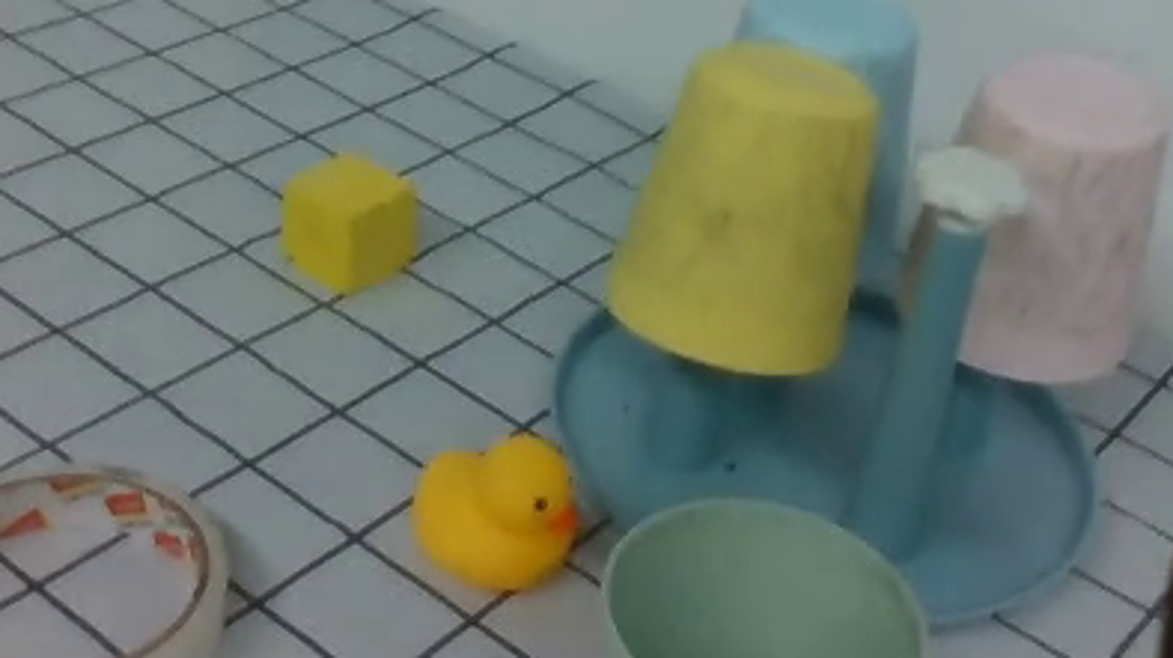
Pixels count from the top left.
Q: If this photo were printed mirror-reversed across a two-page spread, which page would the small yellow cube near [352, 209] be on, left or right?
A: right
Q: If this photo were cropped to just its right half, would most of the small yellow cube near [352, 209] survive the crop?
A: no
